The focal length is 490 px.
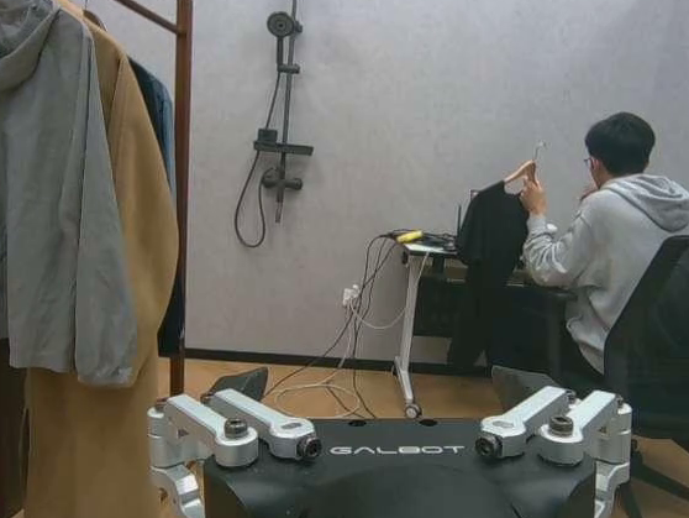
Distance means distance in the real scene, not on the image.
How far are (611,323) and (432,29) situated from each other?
157.7 centimetres

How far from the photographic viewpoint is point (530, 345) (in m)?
1.705

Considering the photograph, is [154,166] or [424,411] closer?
[154,166]

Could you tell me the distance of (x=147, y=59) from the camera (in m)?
2.259

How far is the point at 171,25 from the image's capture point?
1.429m

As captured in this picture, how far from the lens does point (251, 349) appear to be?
100.08 inches

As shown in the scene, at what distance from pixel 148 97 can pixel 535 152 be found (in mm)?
1936

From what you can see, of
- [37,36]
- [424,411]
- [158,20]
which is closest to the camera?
[37,36]

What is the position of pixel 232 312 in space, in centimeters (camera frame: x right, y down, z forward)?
(-56.9, 27.2, 250.3)

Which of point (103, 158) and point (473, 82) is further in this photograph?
point (473, 82)

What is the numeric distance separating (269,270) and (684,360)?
69.45 inches

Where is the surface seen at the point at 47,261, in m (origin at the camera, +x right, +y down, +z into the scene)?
(-0.523, 0.004, 0.866)

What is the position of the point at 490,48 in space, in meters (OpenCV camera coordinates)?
(0.700, -1.002, 2.310)

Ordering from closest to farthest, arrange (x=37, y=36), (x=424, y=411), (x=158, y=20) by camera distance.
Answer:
1. (x=37, y=36)
2. (x=158, y=20)
3. (x=424, y=411)

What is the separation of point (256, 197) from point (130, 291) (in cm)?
159.4

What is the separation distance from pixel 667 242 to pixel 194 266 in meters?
1.982

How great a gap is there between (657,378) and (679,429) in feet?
0.502

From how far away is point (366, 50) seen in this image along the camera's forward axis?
2297mm

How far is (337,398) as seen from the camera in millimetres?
2230

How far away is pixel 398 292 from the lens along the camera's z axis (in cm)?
250.1

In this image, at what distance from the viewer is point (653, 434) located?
53.36 inches

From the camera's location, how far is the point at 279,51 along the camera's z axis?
2.193 m
